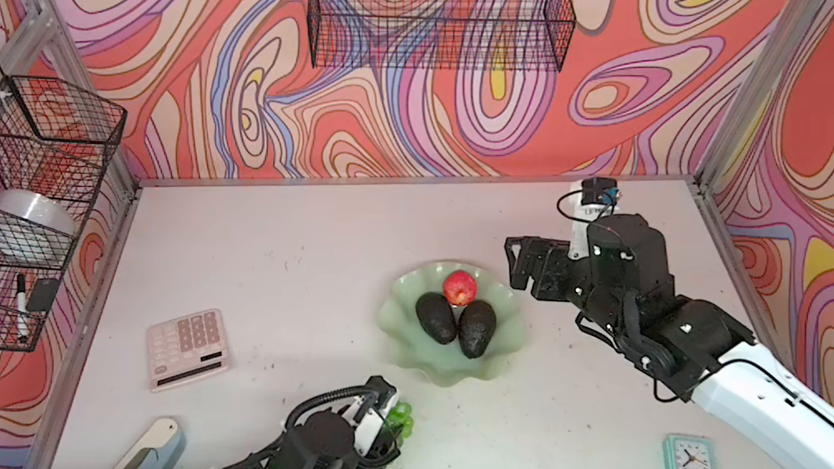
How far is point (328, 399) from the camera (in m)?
0.587
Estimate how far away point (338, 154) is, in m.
1.226
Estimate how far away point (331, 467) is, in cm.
63.1
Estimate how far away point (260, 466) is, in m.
0.659
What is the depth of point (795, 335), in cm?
102.9
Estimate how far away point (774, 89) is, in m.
1.079
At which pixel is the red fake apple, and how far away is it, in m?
(460, 289), 0.983 m
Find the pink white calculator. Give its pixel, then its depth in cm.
(198, 347), 96.9 cm
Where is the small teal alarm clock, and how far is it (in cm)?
(690, 459), 85.7 cm
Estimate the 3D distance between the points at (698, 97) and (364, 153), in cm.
64.7
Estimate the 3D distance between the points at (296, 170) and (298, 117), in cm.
13.3
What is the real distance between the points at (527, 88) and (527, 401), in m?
0.567
